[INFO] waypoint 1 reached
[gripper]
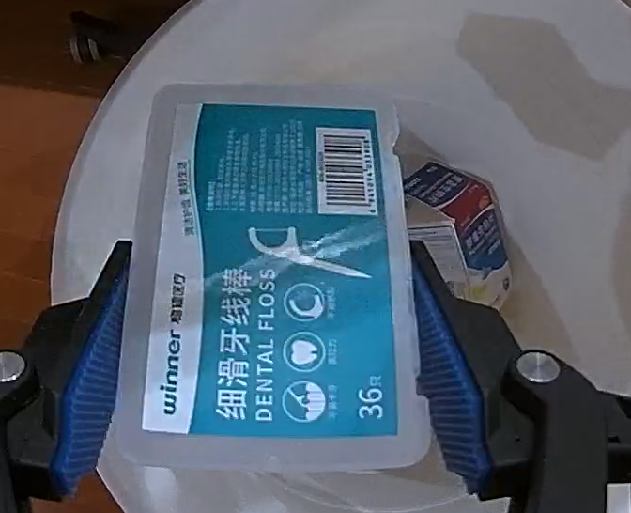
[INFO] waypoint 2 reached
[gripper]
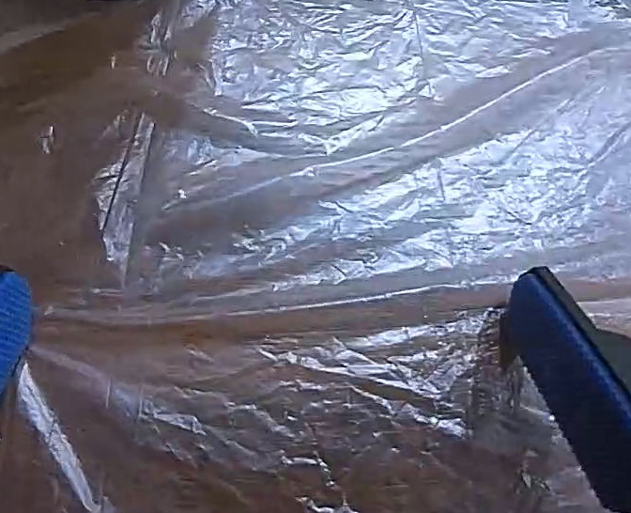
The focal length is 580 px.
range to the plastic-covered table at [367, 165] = 5.0 inches
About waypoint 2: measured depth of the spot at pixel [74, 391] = 4.1 inches
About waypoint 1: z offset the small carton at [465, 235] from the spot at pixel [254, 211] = 8.6 inches
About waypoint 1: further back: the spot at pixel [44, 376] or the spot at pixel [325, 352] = The spot at pixel [325, 352]
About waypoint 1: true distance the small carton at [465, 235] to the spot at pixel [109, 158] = 8.4 inches
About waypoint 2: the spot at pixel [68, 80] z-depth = 5.1 inches
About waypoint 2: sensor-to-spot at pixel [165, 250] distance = 4.6 inches
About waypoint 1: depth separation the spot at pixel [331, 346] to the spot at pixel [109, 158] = 3.7 inches
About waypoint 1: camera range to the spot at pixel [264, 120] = 4.8 inches
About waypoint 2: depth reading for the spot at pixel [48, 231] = 4.6 inches
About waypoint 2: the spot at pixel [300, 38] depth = 5.5 inches
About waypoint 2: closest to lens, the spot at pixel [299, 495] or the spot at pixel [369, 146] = The spot at pixel [299, 495]
